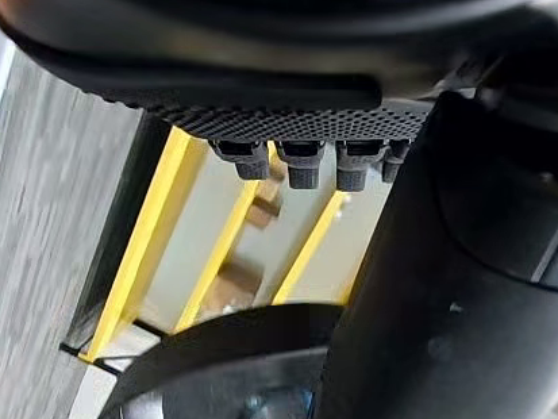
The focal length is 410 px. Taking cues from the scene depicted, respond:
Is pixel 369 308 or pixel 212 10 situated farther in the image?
pixel 369 308

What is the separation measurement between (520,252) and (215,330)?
6.03 inches

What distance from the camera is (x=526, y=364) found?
0.207ft

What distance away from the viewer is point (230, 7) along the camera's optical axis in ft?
0.175

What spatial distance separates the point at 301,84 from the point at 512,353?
0.180 feet

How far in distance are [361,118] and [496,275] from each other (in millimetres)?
45

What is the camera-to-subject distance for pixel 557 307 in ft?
0.185

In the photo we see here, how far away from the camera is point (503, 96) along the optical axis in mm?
54

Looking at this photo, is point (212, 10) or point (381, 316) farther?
point (381, 316)

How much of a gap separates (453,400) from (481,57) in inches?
2.37

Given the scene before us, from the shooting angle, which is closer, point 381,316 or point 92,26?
point 92,26

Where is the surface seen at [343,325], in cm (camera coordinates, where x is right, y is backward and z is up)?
(1.5, -8.9, -2.6)

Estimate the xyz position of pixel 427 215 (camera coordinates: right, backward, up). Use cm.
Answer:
(2.4, -6.3, -0.1)

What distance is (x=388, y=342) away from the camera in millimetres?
74

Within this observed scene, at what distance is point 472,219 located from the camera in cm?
5.8

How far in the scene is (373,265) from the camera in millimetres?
78

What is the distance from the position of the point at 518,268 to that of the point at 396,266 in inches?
0.78

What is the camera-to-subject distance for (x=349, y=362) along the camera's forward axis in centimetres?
8.5

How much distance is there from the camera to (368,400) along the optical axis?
8.2 centimetres

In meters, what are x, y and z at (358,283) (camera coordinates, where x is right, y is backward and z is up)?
(0.017, -0.085, -0.016)
